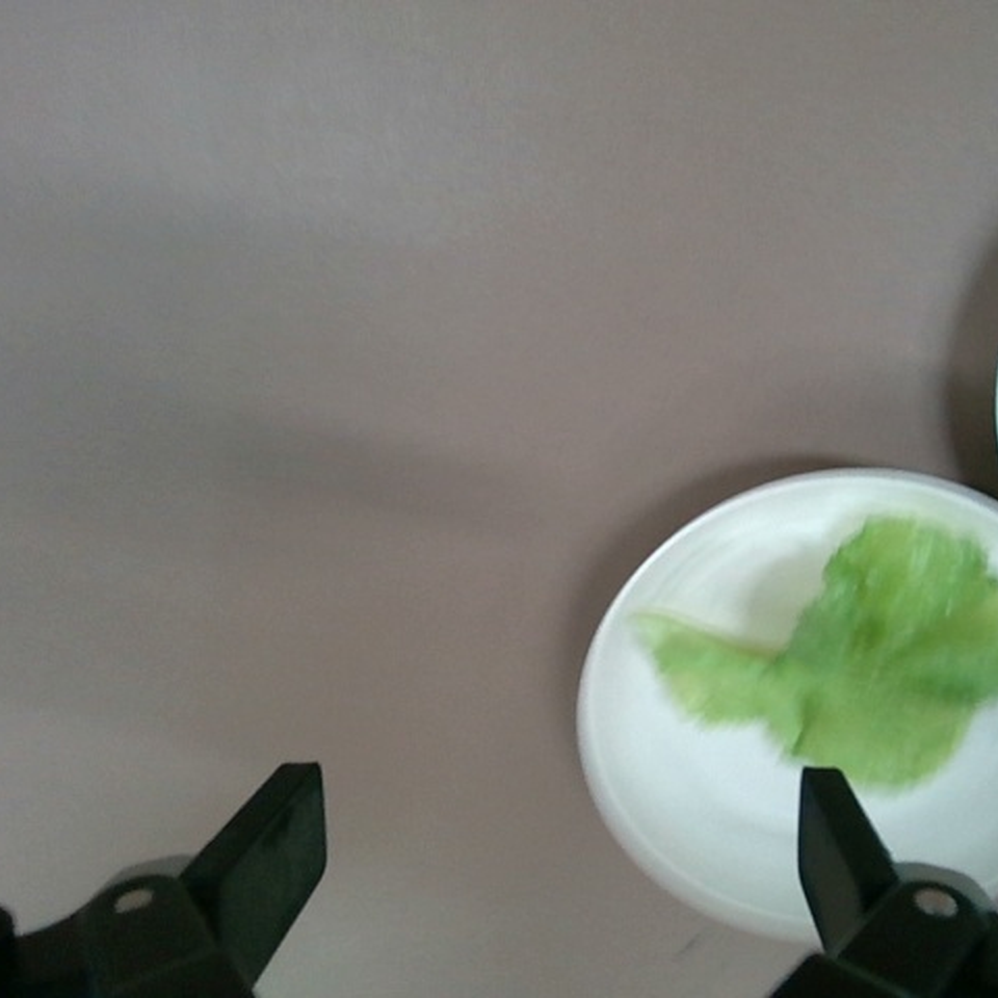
**Question:** Seen from the camera, to align the gripper with the lettuce seen at 876,647, should I move the gripper left or right?
**Answer:** right

**Question:** Suppose the picture is rotated 270 degrees clockwise. Is the beige plate seen at 697,782 then in the bottom or top half?
**Answer:** top

